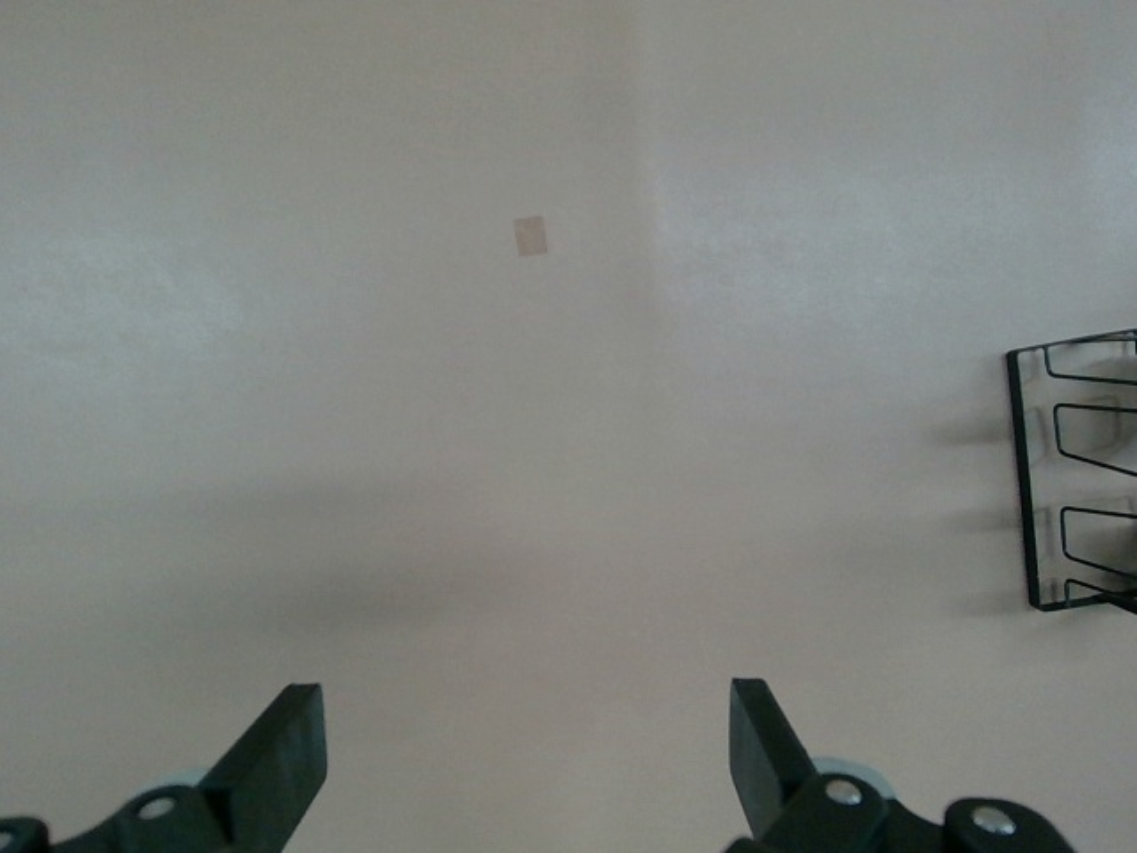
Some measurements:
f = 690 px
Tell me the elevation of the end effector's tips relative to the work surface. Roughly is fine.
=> about 41 centimetres
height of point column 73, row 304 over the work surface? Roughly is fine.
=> about 0 centimetres
